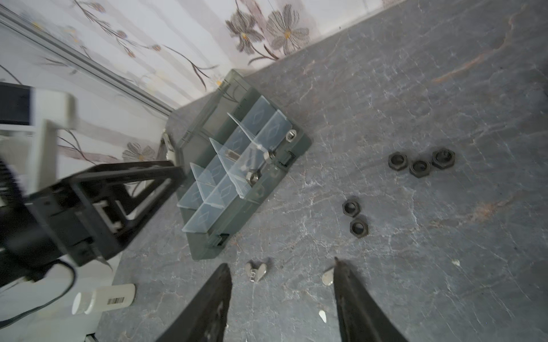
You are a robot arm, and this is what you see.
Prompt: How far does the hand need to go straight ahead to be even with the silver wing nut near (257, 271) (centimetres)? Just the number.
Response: 14.3

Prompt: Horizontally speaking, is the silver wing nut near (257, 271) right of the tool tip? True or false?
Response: false

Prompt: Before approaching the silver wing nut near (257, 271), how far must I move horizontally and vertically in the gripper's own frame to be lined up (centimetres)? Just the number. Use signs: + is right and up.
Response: -3.6, -19.7

